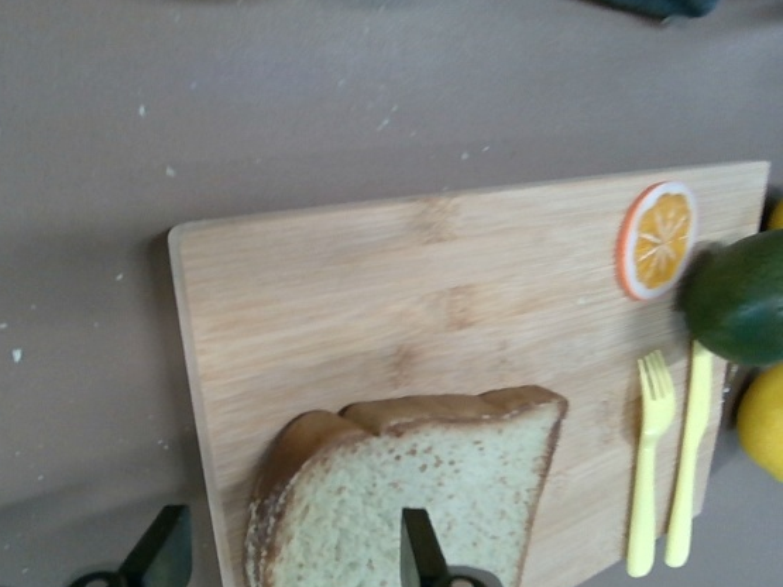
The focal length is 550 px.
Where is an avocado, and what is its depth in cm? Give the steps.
Position in the image: (731, 291)
Endpoints: (730, 244), (730, 360)
Size in pixels = 360 - 244 = 116 px
True size ≈ 5.8 cm
Depth = focal length · true size / size in pixels = 550 · 5.8 / 116 = 27.5 cm
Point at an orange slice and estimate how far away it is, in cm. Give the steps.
Position in the image: (656, 241)
Endpoints: (638, 298), (673, 182)
Size in pixels = √((673 - 638)² + (298 - 182)²) = 121 px
True size ≈ 5.7 cm
Depth = focal length · true size / size in pixels = 550 · 5.7 / 121 = 25.9 cm
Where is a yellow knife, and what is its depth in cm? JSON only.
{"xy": [700, 371], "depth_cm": 31.9}
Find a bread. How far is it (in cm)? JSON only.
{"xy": [462, 456], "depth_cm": 22.2}
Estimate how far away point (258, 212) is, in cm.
19.1
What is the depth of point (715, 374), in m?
0.332
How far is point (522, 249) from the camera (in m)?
0.232
